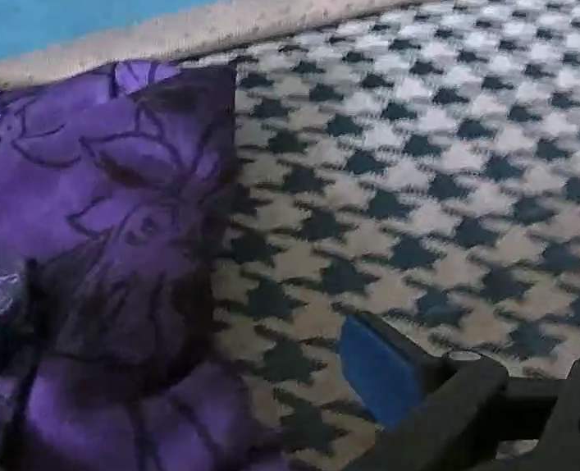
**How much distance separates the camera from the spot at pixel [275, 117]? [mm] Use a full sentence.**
The estimated depth of the spot at pixel [275, 117] from the camera is 249 mm.

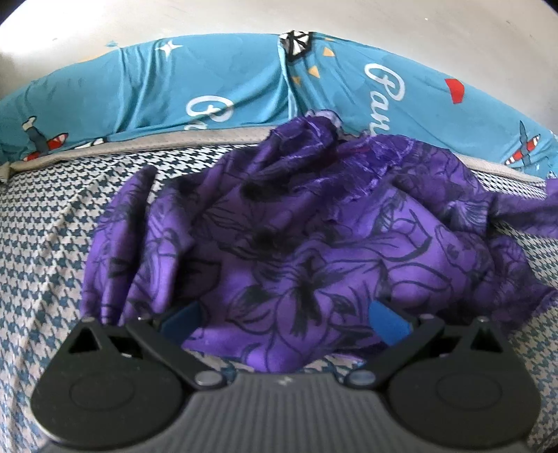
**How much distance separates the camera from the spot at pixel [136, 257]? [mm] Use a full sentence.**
The estimated depth of the spot at pixel [136, 257] from the camera is 168 mm.

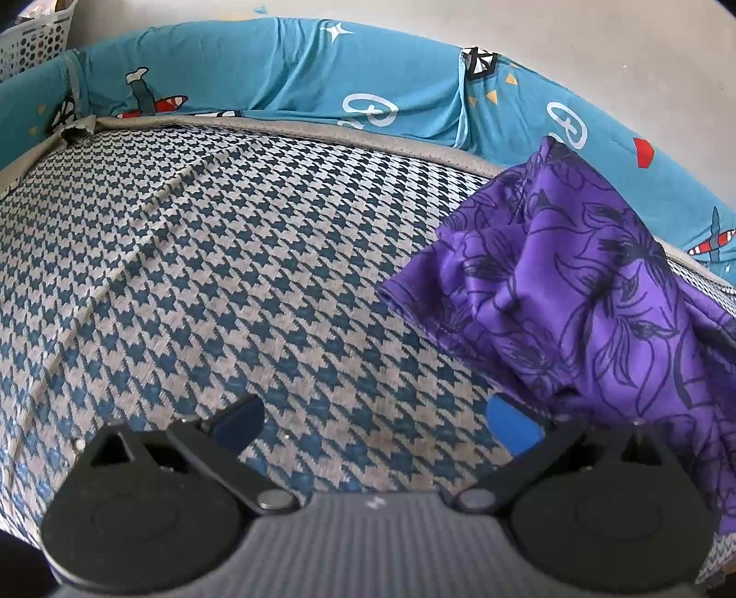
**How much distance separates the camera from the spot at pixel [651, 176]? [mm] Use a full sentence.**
The estimated depth of the spot at pixel [651, 176] from the camera is 424 mm.

